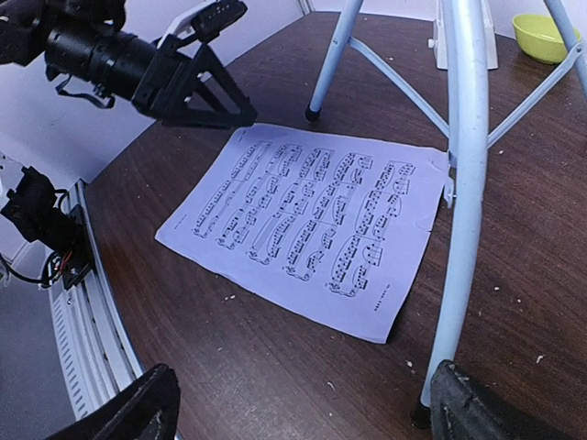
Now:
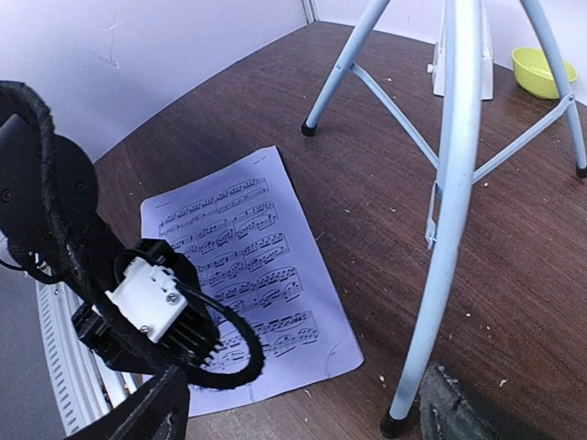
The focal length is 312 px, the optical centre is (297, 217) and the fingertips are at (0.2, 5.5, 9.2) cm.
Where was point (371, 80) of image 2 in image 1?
[371, 52]
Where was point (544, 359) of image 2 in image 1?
[580, 330]
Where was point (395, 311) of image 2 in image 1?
[419, 290]
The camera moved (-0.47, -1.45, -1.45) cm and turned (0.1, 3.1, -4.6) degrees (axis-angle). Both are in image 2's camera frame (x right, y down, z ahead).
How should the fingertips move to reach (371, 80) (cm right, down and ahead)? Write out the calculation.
Match in image 1: (371, 52)
Lens distortion: too large to triangulate
Estimated depth ≈ 26.0 cm
Right of the camera ≈ 6.7 cm
Down from the camera ≈ -12.6 cm
Offset = (right, down, depth) − fingertips = (6.7, -12.6, 26.0) − (0.2, 5.5, 9.2) = (6.5, -18.1, 16.8) cm
Is that point where the fingertips would close? no
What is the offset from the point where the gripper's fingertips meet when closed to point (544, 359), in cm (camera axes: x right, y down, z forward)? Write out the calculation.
Match in image 1: (580, 330)
Lens distortion: too large to triangulate
Estimated depth ≈ 18.3 cm
Right of the camera ≈ 20.5 cm
Down from the camera ≈ 11.8 cm
Offset = (right, down, depth) − fingertips = (20.5, 11.8, 18.3) − (0.2, 5.5, 9.2) = (20.3, 6.3, 9.1) cm
Is that point where the fingertips would close? no
